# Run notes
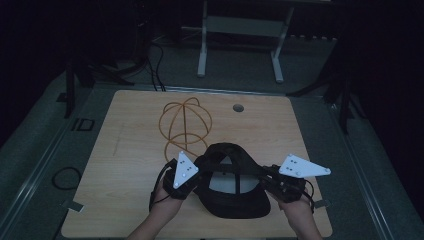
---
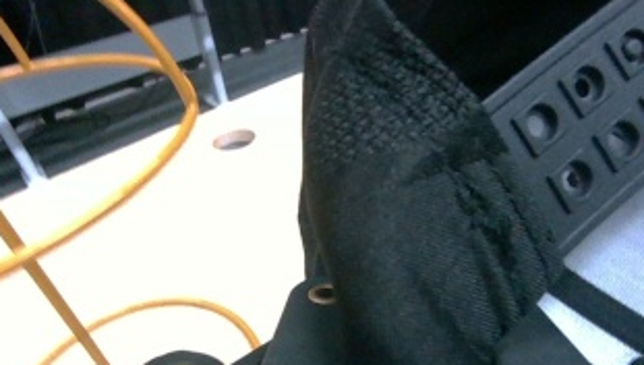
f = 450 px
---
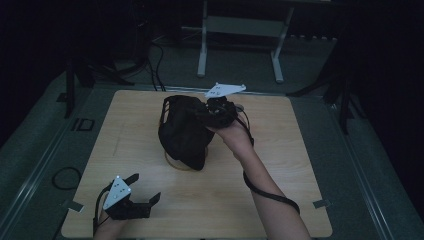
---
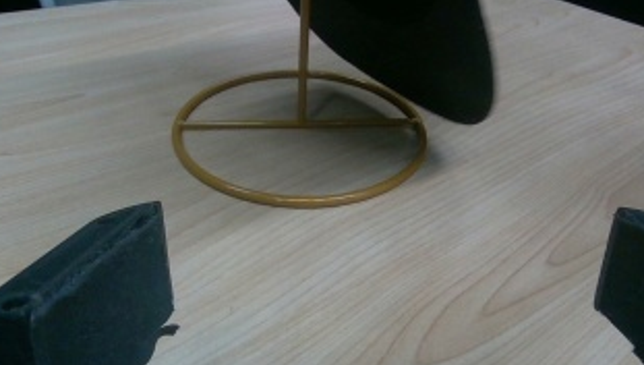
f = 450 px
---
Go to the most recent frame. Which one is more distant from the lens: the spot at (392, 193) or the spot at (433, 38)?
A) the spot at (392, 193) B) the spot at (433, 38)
A)
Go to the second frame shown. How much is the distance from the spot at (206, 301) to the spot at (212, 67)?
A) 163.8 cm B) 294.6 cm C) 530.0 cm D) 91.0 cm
A)
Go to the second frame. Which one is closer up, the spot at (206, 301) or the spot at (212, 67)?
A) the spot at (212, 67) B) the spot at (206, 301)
B)
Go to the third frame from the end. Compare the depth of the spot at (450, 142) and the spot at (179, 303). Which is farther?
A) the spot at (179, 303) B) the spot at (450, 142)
A)
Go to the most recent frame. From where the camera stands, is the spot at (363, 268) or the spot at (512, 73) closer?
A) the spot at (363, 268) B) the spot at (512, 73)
A)
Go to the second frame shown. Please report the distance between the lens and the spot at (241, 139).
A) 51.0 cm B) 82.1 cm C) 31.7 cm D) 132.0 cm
A)
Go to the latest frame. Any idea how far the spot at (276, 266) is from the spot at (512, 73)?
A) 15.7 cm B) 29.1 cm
B)
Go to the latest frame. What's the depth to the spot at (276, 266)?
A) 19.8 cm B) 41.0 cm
A)
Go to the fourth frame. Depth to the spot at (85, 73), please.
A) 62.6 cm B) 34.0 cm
B)
